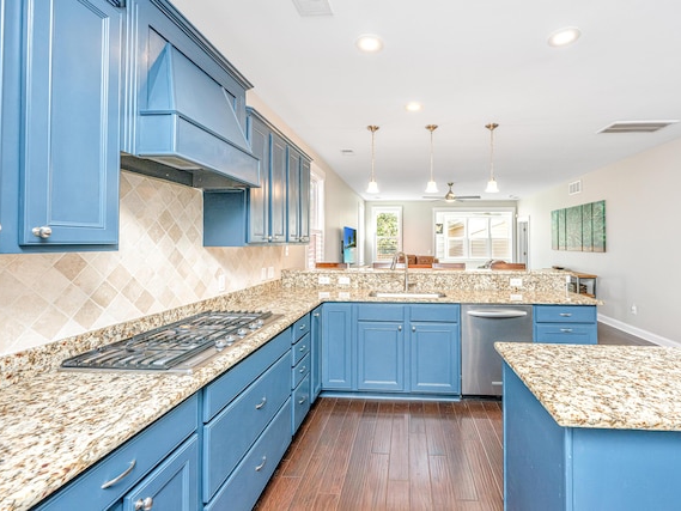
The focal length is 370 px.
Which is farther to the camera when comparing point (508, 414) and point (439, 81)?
point (439, 81)

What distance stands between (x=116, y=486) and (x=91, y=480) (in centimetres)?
10

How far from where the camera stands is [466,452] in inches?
92.9

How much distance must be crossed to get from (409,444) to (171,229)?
2.06 meters

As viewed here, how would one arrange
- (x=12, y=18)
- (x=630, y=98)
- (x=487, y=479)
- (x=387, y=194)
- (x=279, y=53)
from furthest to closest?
(x=387, y=194), (x=630, y=98), (x=279, y=53), (x=487, y=479), (x=12, y=18)

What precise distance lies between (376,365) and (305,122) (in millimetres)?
2584

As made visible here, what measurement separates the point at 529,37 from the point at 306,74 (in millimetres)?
1526

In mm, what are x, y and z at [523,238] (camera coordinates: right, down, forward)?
(5256, -482, 10403)

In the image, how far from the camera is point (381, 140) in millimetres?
4560

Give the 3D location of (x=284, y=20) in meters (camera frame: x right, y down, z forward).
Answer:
(-0.32, -1.36, 2.13)

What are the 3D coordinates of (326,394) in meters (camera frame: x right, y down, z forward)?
(-0.13, 1.24, 3.27)

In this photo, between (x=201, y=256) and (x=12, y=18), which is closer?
(x=12, y=18)

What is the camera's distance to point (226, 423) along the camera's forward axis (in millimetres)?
1512

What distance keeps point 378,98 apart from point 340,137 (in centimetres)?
126

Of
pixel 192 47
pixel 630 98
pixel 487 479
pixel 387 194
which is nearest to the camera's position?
pixel 192 47

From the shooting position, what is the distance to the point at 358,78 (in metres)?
2.83

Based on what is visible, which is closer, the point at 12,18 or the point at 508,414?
the point at 12,18

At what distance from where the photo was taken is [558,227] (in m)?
7.93

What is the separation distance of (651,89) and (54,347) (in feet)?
14.2

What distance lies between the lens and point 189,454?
1288 millimetres

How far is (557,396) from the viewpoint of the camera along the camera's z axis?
1081 mm

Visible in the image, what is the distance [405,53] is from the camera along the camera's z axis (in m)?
2.45

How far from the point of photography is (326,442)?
2.51 meters
